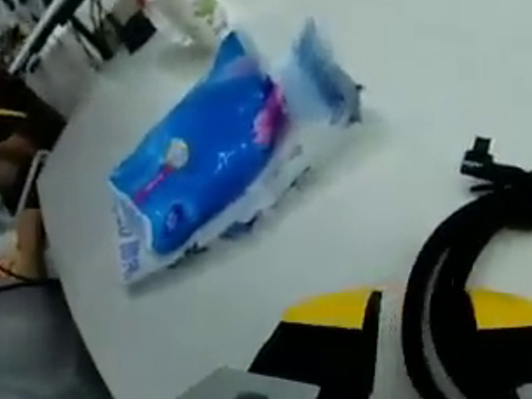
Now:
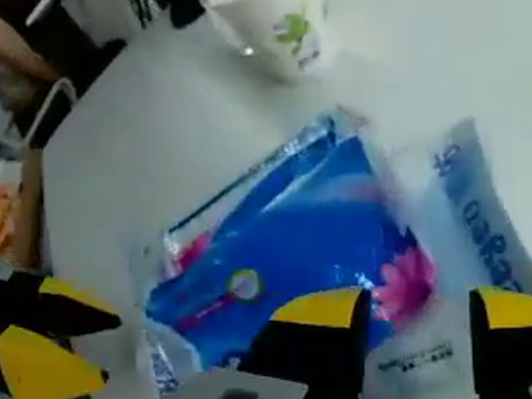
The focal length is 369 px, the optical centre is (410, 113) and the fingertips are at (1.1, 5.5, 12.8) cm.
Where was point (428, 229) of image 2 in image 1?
[284, 80]
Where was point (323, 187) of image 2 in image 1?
[220, 71]
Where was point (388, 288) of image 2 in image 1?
[262, 124]
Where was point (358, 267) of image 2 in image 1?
[245, 121]
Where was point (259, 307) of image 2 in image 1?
[190, 172]
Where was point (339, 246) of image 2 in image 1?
[232, 109]
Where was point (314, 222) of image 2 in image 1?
[216, 99]
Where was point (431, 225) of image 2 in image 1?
[287, 80]
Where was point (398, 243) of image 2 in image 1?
[265, 92]
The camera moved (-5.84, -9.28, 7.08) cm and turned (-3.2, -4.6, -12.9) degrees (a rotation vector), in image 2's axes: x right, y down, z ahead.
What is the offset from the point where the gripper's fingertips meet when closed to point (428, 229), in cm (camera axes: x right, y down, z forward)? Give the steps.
In image 1: (284, 80)
Lens distortion: small
Without the rotation = (284, 80) rotated by (3.2, 4.6, 12.9) degrees = (328, 37)
Shift in y = 37 - 229 = -192 px
Pixels from centre = 37 - 113 = -76 px
Depth = (focal length * move down - pixels from centre * move ahead) / shift = (369 * (-9.28) - (-76) * 7.08) / (-192) = (-3424.32 - (-538.08)) / (-192) = -2886.24 / (-192) = 15.0 cm
Right of the camera ~ 0.8 cm
Down from the camera ~ 4.9 cm
Offset = (right, down, depth) - fingertips = (0.8, 4.9, 15.0) - (1.1, 5.5, 12.8) = (-0.3, -0.6, 2.2) cm
Between the fingers? no
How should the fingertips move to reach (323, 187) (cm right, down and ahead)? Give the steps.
In image 1: (220, 71)
Lens distortion: too large to triangulate
Depth by eye ~ 14.6 cm
Right of the camera = (x - centre x) * depth / focal length = (323 - 410) * 14.6 / 369 = -3.4 cm
Down from the camera = (y - centre y) * depth / focal length = (187 - 113) * 14.6 / 369 = 2.9 cm
Offset = (right, down, depth) - fingertips = (-3.4, 2.9, 14.6) - (1.1, 5.5, 12.8) = (-4.5, -2.6, 1.8) cm
Between the fingers? no
